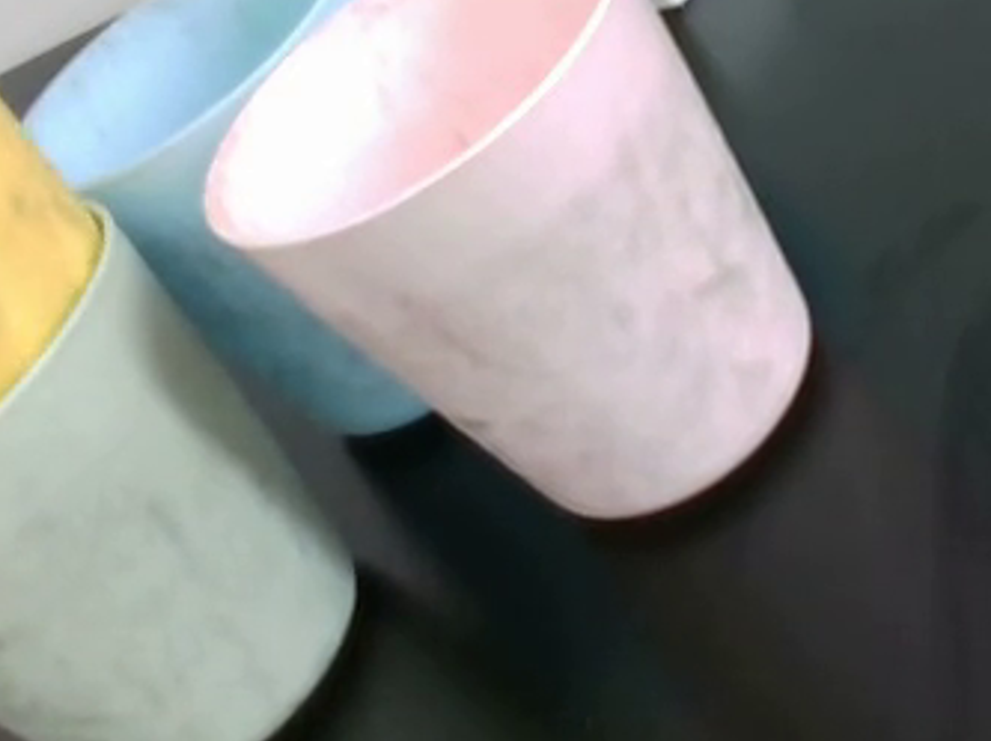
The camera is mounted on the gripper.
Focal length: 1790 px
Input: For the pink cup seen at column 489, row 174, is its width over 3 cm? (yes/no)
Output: yes
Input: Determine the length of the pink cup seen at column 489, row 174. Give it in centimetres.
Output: 8.9
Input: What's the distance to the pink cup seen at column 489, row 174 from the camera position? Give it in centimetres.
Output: 21.8
